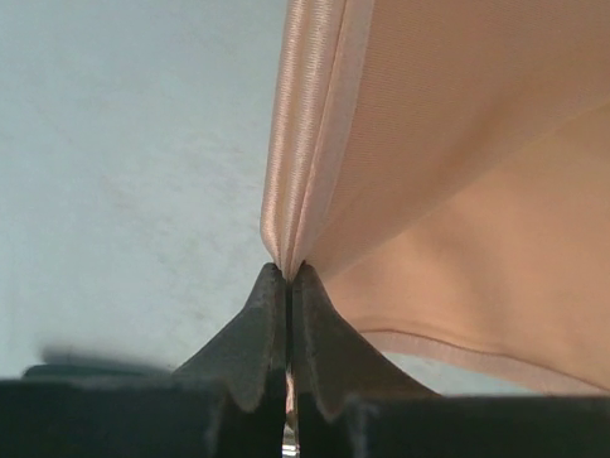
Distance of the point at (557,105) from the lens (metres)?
The depth is 0.144 m.
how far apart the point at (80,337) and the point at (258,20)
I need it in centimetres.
18.7 cm
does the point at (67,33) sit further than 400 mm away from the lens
No.
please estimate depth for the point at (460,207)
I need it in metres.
Depth: 0.166 m.
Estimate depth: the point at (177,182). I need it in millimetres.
That's 229 mm.
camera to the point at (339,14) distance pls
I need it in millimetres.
Approximately 113 mm.
